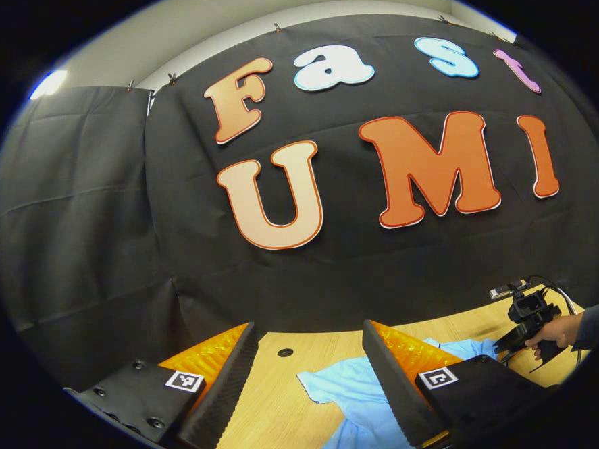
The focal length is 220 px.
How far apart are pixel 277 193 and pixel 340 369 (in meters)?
0.59

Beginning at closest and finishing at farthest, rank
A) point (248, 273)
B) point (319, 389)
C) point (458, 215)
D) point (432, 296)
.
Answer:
point (319, 389) → point (458, 215) → point (432, 296) → point (248, 273)

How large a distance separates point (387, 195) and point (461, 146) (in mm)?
261

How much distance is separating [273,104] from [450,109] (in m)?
0.49

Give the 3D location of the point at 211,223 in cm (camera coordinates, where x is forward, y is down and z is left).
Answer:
(69.0, -0.4, 29.8)

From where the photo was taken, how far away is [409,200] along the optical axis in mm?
485

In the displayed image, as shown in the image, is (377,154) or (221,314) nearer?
(377,154)

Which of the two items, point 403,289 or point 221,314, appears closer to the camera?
point 403,289

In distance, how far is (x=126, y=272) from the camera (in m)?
0.57

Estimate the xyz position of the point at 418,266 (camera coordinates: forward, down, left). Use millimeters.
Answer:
(534, 133, -336)

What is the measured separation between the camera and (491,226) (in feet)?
1.37

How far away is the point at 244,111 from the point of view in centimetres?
55.6

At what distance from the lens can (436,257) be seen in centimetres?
50.5

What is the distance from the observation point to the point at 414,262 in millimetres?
534

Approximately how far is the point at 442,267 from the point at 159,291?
97.9 centimetres

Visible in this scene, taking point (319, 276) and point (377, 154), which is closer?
point (377, 154)

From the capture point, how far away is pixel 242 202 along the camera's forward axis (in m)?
0.63

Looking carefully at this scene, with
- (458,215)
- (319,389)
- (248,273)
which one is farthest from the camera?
(248,273)

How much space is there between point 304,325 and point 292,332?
7.7cm

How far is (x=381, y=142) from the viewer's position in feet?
1.55

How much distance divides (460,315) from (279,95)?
97.2 cm

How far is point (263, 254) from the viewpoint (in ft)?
2.21

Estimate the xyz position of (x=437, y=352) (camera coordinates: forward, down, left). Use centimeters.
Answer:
(8.0, 7.9, -7.5)
